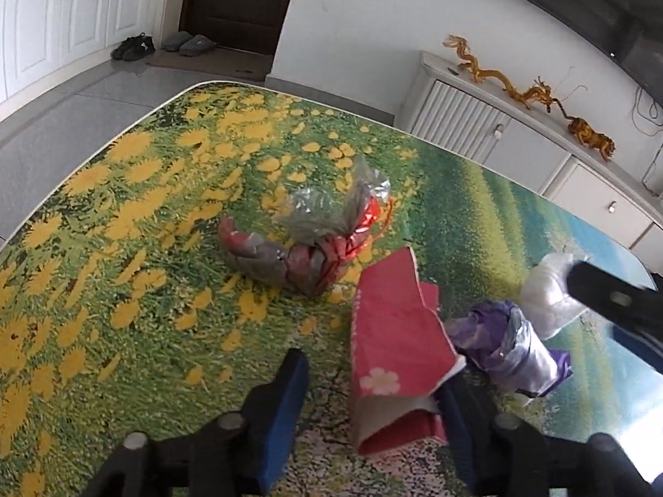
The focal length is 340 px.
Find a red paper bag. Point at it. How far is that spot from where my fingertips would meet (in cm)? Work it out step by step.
Where the fingertips would meet: pixel (370, 357), depth: about 13.1 cm
Red paper bag: pixel (403, 354), depth: about 11.0 cm
Ahead = object depth - fingertip depth = 11.0 - 13.1 = -2.1 cm
Right of the fingertips: about 1.1 cm
Down from the fingertips: about -0.7 cm
Distance = sqrt(ahead^2 + right^2 + down^2) = sqrt((-2.1)^2 + 1.1^2 + (-0.7)^2) = 2.5 cm
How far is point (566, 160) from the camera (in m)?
1.064
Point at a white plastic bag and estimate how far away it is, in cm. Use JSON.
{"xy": [544, 299], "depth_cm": 16.9}
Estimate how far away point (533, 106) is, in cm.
112.1
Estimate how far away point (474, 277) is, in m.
0.202
